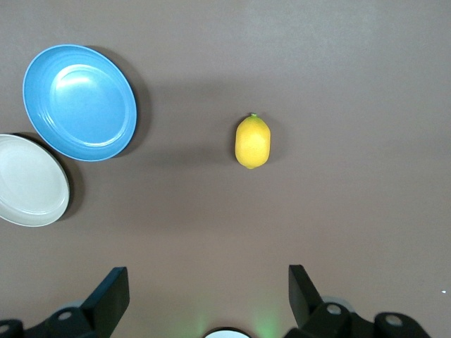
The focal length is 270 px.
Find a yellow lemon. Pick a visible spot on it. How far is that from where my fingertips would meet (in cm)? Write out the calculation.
Where the fingertips would meet: pixel (209, 269), depth ≈ 16.4 cm
Yellow lemon: pixel (252, 141), depth ≈ 43.1 cm
Forward = object depth - fingertip depth = 43.1 - 16.4 = 26.7 cm
Right of the fingertips ≈ 5.1 cm
Down from the fingertips ≈ -10.4 cm
Distance = sqrt(forward^2 + right^2 + down^2) = sqrt(26.7^2 + 5.1^2 + (-10.4)^2) = 29.1 cm
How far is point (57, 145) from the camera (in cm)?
49.6
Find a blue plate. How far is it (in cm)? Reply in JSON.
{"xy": [79, 103], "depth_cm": 48.0}
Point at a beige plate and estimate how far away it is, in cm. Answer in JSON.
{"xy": [32, 182], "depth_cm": 54.0}
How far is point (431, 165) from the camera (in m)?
0.484
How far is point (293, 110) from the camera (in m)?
0.466
